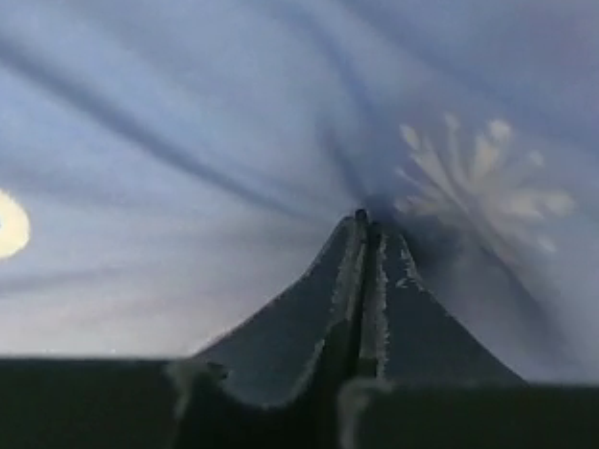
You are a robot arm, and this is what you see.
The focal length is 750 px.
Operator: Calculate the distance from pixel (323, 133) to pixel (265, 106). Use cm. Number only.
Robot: 1.5
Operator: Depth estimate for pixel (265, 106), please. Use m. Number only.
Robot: 0.175
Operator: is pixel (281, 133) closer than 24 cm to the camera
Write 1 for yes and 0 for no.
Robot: 1
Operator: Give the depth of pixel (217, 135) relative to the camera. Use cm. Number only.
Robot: 17.6
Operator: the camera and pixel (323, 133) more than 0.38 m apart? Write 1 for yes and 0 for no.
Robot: 0
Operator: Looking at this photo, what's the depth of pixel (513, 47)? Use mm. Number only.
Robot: 158
